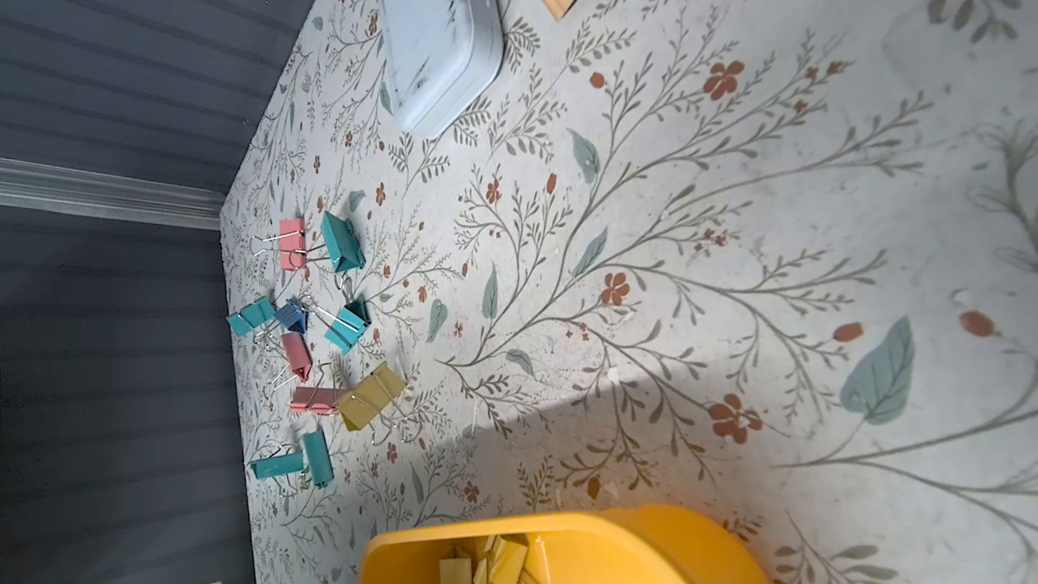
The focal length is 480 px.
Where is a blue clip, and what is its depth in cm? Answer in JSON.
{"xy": [341, 240], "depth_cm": 42.4}
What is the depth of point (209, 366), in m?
0.765
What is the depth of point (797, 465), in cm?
17.7
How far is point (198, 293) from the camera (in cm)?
78.3
